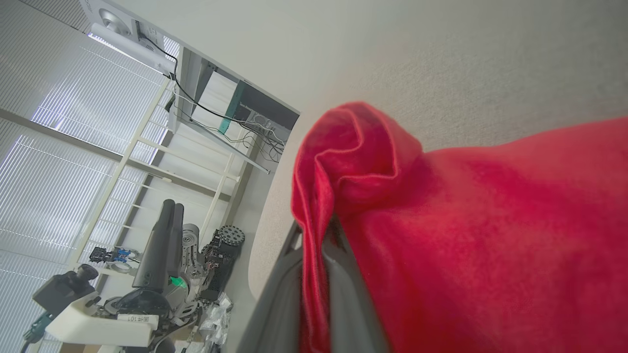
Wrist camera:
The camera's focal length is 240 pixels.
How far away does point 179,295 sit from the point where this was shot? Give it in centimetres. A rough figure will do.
22 cm.

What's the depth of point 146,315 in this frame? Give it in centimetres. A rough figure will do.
19 cm.

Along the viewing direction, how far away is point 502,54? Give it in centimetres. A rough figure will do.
19 cm.

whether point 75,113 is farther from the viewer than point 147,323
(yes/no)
Yes.

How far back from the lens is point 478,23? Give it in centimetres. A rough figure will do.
23 cm.

